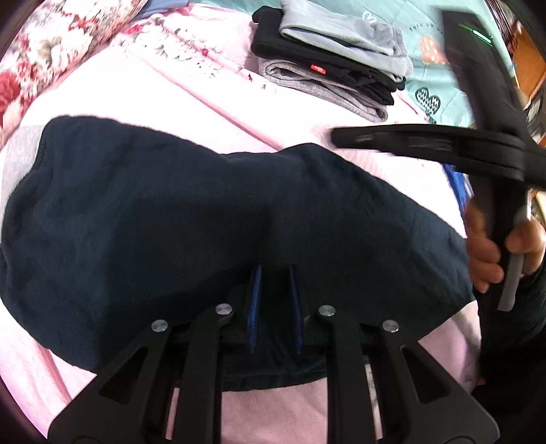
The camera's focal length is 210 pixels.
**Question:** How far apart, point to point, are the spot at pixel (341,99) and the spot at pixel (283,317)? [inches]
**Answer:** 13.0

**Question:** Is the spot at pixel (341,99) or is the spot at pixel (109,304) the farther one from the camera?
**Answer:** spot at pixel (341,99)

**Question:** Figure out the depth difference between the spot at pixel (284,186) and the closer spot at pixel (203,197)
[inches]
**Answer:** 1.0

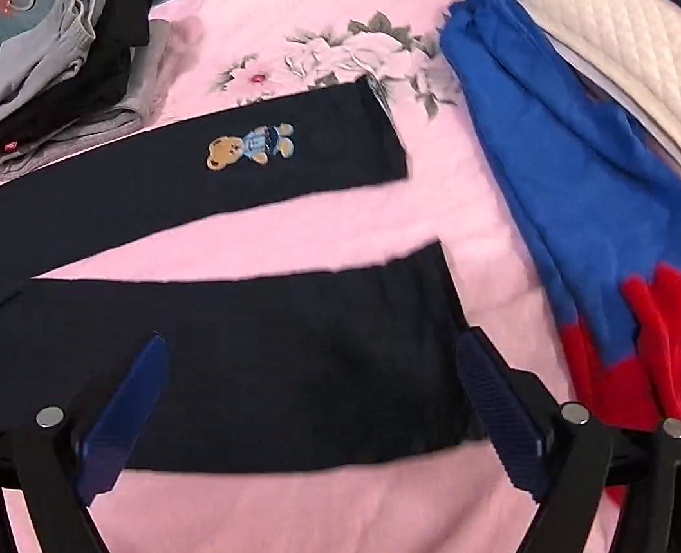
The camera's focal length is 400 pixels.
**Question:** How far apart, point to point, are the spot at pixel (135,192) and the spot at pixel (360,433)? [inches]
**Answer:** 10.9

**Question:** Is the spot at pixel (475,484) or is the spot at pixel (571,36) the farther one from the camera?
**Answer:** spot at pixel (571,36)

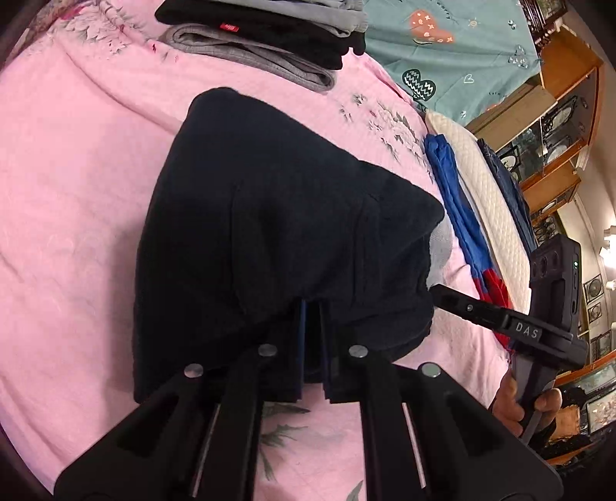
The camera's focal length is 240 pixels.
**Question:** How far apart, point to point, are the spot at pixel (225,398) and the spot at pixel (449,94)? [inches]
**Answer:** 38.7

**Question:** Is the spot at pixel (449,94) or is the spot at pixel (326,445) the farther one from the camera?
**Answer:** spot at pixel (449,94)

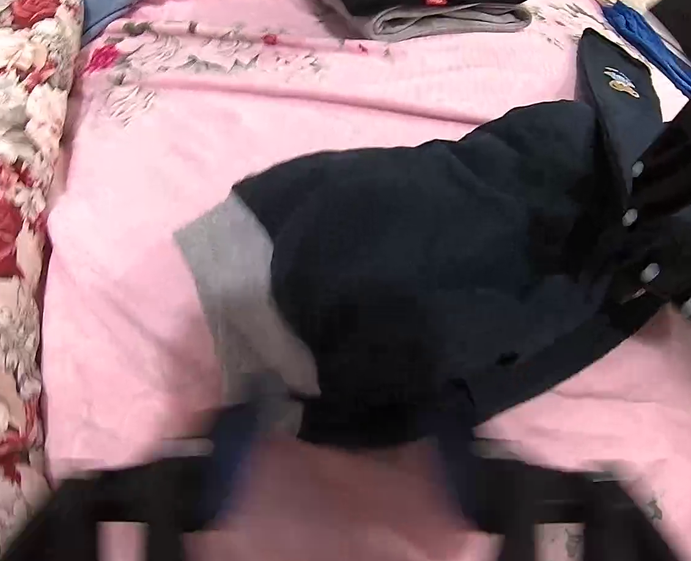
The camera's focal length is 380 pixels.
**Question:** How far apart, point to point, are the spot at pixel (189,492) and the spot at pixel (583,422)? [inches]
**Answer:** 6.6

**Question:** Is the spot at pixel (189,492) or is the spot at pixel (419,36) the farther one from the camera?
**Answer:** spot at pixel (419,36)

